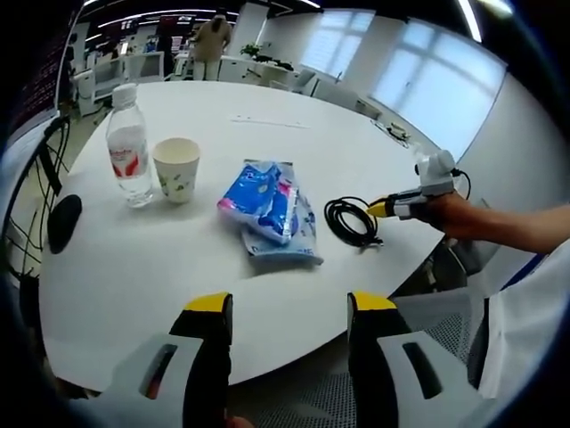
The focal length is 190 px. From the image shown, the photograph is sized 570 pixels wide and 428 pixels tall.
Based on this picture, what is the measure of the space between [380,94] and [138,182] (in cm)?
313.9

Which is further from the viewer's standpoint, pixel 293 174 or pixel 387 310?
pixel 293 174

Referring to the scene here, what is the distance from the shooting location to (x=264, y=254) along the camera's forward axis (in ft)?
0.709

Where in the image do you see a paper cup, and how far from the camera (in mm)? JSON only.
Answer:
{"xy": [176, 169], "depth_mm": 197}

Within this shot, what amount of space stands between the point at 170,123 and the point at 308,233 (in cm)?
44.9

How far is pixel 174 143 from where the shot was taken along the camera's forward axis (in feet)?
0.707

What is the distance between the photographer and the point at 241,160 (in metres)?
0.367

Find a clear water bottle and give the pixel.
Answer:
(129, 147)

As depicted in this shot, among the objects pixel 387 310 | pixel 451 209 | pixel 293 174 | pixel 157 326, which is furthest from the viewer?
pixel 293 174

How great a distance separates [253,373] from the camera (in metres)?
0.140

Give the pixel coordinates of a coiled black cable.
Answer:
[352, 221]

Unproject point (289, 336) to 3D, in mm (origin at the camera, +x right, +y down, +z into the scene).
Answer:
(-1, 142, 182)

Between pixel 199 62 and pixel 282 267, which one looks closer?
pixel 282 267

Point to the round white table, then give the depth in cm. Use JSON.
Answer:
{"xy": [267, 294], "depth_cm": 21.0}

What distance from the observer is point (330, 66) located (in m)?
2.812

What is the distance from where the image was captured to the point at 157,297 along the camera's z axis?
6.12 inches

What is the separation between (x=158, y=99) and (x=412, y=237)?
3.099ft

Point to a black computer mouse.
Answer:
[53, 214]

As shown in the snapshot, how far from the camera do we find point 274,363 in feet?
0.508

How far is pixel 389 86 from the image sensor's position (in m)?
2.073

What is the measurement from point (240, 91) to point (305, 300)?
91.1 centimetres

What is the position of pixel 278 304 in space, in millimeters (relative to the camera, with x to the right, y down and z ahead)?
(-15, 110, 206)
